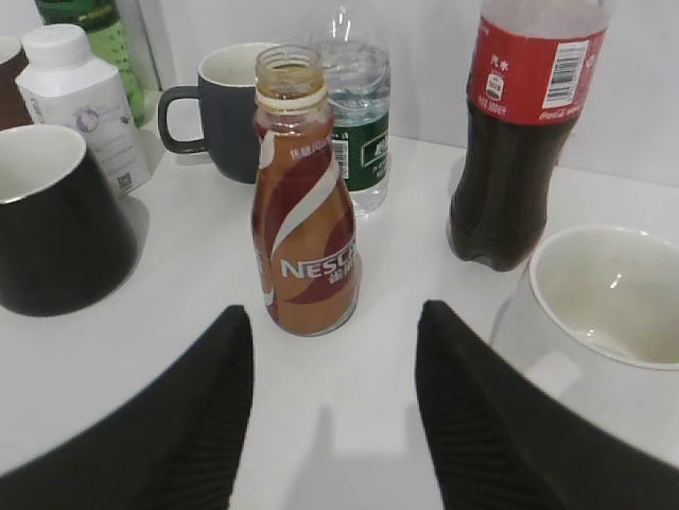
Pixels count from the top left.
If the robot was trying to centre the red-white label at [526, 80], did its aim overshoot to the right?

no

If the camera image is displayed rotated a half-turn, which side, left or right, would the cup at [67, 236] be on relative to the white mug at [588, 326]?

right

Suppose a hand presses on the camera-view right side of the cup at [67, 236] and shoves it sideways; will the cup at [67, 236] go toward the gripper or away from the gripper?

away from the gripper

To crop the white mug at [588, 326] out of the photo while keeping the red-white label at [526, 80], which edge should you trim from: bottom or top?

bottom

